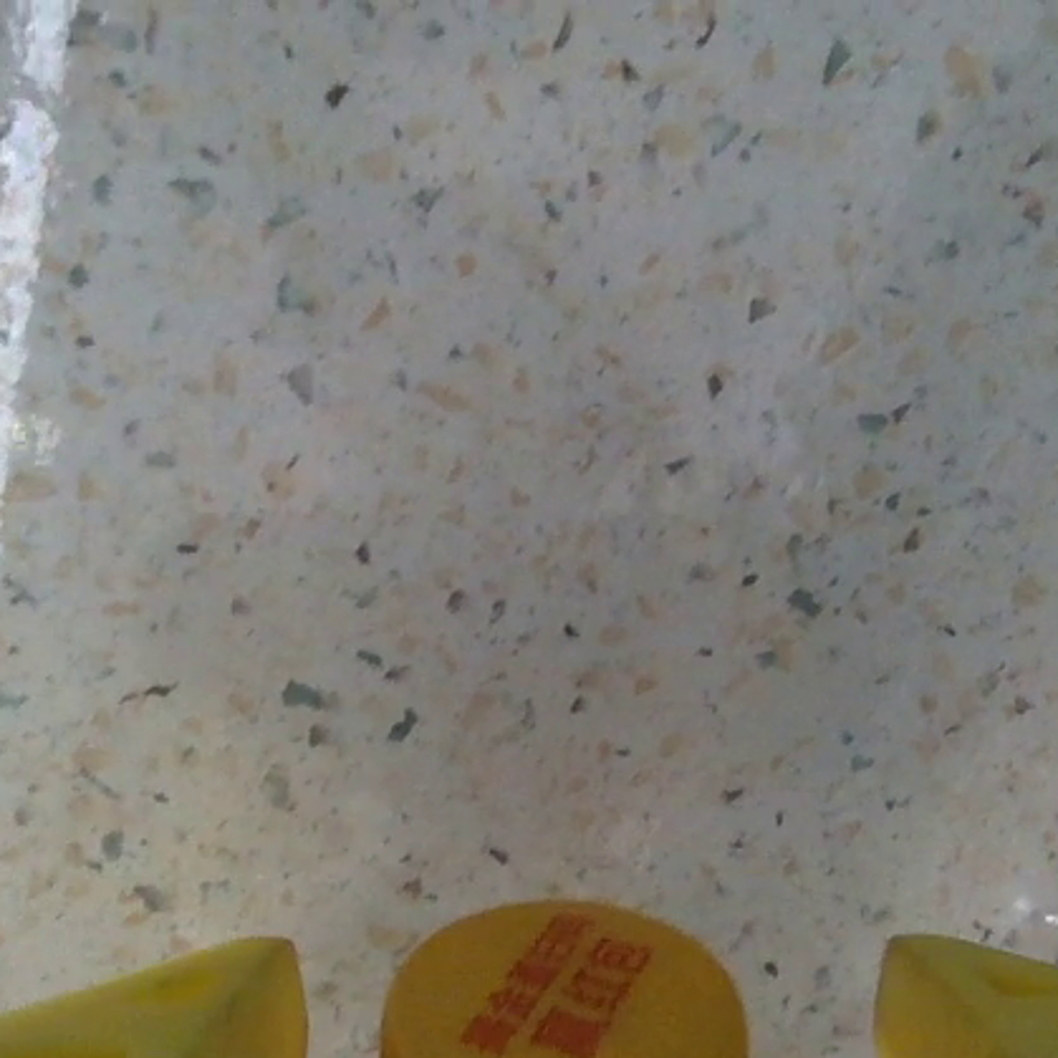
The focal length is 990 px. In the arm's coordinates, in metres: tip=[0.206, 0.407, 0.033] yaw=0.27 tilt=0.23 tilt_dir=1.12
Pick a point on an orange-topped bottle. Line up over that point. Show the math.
Orange-topped bottle: pixel (561, 1036)
Spot straight below the gripper: (589, 983)
Gap right in the picture ≈ -0.005 m
Gap up in the picture ≈ 0.005 m (measured parallel to the ground, though from here the point appears below the landing spot)
Picture right, in the arm's axes = (cos(yaw), sin(yaw)) = (cos(0.27), sin(0.27)) = (0.964, 0.267)
Picture up, in the arm's axes = (-sin(yaw), cos(yaw)) = (-0.267, 0.964)
Move = gap right * picture right + gap up * picture up = -0.005 * (0.964, 0.267) + 0.005 * (-0.267, 0.964) = (-0.006, 0.003) m
Goal = tip + move = (0.206, 0.407) + (-0.006, 0.003) = (0.200, 0.410) m
Length of the move = sqrt((-0.006)^2 + 0.003^2) = 0.007 m
Already lined up (within 0.02 m)? 0.007 < 0.02, so yes
